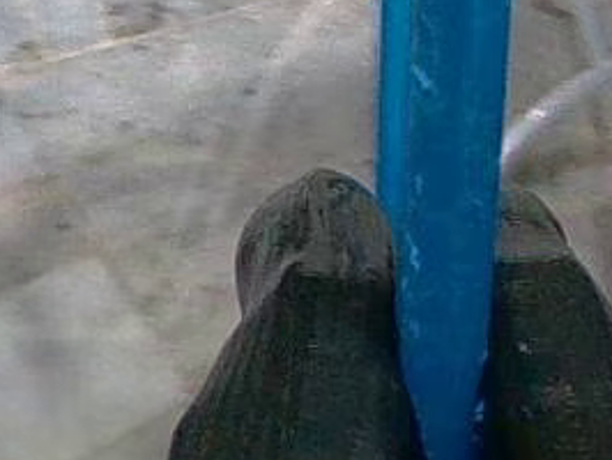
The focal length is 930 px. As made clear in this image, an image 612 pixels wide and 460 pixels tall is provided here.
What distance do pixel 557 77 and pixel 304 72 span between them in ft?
0.951

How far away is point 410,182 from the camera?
0.064m

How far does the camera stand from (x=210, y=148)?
2.695ft

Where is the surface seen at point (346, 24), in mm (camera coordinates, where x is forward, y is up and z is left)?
(879, 195, -38)

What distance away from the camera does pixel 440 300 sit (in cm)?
6.5

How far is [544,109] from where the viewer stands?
854 mm

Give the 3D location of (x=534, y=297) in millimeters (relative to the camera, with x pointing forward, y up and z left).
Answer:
(65, -5, -16)

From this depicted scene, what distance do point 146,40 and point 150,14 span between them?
0.023m

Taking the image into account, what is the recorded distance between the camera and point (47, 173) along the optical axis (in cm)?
76.4

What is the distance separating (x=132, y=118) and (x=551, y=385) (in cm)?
76.0

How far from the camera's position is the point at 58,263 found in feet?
2.511

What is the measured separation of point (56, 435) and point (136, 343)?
0.095m

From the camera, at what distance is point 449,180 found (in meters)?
0.063

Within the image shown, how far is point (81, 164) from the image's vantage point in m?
0.776

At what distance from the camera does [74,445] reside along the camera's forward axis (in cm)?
76.5

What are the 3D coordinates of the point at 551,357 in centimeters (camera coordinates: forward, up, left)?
(6.1, -0.8, -1.6)

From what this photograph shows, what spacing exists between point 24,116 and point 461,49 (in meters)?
0.741
